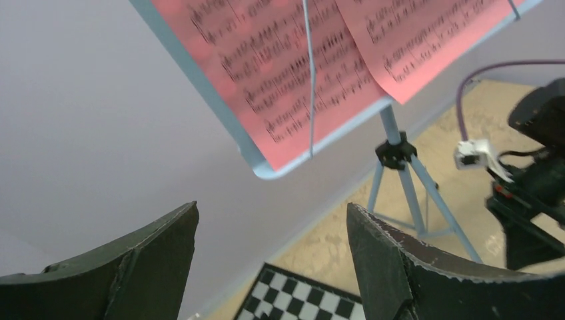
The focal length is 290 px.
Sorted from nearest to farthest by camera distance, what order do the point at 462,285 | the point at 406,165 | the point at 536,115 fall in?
the point at 462,285
the point at 536,115
the point at 406,165

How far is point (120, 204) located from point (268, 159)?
0.412m

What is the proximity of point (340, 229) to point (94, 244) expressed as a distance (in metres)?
0.558

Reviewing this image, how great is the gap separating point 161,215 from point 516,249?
0.625 m

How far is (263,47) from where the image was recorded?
0.889 ft

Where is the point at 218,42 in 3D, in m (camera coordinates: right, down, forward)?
(-0.061, -0.108, 0.256)

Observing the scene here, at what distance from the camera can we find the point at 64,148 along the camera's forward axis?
0.492m

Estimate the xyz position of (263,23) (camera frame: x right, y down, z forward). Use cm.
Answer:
(-2.2, -12.8, 26.1)

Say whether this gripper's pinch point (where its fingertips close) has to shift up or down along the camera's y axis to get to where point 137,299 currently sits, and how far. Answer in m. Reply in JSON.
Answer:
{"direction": "down", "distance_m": 0.018}

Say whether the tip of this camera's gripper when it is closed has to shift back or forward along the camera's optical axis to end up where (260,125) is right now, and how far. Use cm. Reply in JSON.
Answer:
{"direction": "forward", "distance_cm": 15.4}

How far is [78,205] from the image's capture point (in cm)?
53.4

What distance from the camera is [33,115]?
0.458 metres

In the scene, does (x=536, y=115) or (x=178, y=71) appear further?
(x=178, y=71)

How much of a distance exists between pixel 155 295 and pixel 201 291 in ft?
2.375

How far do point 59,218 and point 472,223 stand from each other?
82.6 cm

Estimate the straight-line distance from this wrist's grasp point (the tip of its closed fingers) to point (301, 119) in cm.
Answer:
17.9

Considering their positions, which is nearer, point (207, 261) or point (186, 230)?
point (186, 230)

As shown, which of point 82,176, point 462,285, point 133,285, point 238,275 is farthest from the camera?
point 238,275

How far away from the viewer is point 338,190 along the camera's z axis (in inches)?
32.70

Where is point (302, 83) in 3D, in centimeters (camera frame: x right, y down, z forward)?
(1.6, -8.2, 29.7)

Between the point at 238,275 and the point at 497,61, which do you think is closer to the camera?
the point at 238,275

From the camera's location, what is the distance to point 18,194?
19.04 inches

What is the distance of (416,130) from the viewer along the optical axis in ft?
2.870

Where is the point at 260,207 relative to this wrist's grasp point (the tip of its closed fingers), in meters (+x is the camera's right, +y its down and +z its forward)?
(-0.060, 0.088, 0.578)

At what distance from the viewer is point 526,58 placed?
78.9 centimetres

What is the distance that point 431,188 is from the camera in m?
0.456

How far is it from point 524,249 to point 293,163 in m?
0.329
